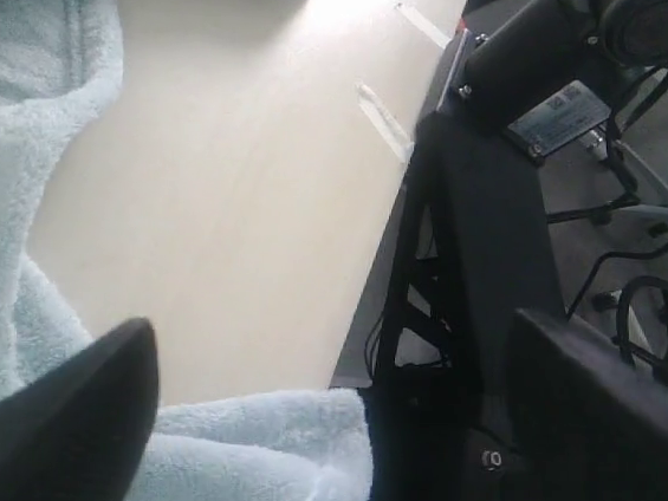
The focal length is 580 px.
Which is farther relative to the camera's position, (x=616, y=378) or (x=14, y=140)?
(x=14, y=140)

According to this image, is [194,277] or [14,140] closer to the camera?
[14,140]

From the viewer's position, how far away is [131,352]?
10.5 centimetres

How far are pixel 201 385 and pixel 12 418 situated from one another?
201mm

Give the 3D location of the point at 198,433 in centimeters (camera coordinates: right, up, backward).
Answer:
(-5.7, -7.6, -24.8)

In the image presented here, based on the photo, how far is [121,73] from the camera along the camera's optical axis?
0.31m

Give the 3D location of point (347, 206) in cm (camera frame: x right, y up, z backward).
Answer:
(0.8, 2.8, -36.8)

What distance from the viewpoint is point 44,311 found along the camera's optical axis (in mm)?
237

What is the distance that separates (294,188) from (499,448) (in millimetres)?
196

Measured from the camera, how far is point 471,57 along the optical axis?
0.46m

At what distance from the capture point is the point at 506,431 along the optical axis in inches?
14.35

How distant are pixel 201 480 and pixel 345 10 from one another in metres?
0.36

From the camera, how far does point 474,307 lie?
1.290 ft

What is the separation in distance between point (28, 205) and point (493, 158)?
0.35m

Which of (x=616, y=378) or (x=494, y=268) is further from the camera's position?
(x=494, y=268)

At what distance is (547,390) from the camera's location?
10.4 centimetres

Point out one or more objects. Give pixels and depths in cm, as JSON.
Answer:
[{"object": "towel", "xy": [241, 468], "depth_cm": 23.3}]

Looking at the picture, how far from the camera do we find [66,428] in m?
0.08
